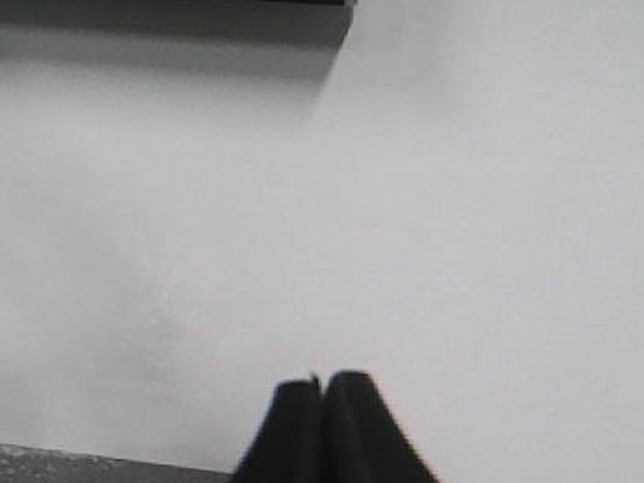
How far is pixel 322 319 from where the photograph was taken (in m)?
0.566

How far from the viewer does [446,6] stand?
0.511m

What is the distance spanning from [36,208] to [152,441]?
0.169 m

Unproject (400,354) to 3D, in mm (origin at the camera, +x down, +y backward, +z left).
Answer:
(70, -566, -49)

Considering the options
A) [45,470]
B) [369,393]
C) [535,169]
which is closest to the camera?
[369,393]

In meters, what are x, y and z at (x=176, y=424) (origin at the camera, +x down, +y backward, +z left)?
(0.119, -0.599, 0.095)

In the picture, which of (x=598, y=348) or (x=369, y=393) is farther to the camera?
(x=598, y=348)

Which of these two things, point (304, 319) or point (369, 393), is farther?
point (304, 319)

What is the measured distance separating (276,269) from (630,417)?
23.4 centimetres

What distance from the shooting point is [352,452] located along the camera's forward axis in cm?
9.1

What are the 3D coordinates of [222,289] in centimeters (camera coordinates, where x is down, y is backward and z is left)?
(3.0, -57.1, 6.2)

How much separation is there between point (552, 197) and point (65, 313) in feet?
1.033

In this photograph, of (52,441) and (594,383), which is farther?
(52,441)

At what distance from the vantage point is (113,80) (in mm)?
548

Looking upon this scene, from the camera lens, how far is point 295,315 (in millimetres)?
568

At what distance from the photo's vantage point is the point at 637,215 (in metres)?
0.529

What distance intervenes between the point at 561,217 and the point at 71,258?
305 millimetres

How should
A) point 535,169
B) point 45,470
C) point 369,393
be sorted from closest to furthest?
point 369,393 → point 535,169 → point 45,470

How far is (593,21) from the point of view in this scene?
50.4 cm

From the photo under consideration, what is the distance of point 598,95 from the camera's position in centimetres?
51.4

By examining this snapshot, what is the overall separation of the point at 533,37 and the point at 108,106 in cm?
25.7

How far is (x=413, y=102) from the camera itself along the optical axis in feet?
1.730

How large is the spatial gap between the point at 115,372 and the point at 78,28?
0.722 ft
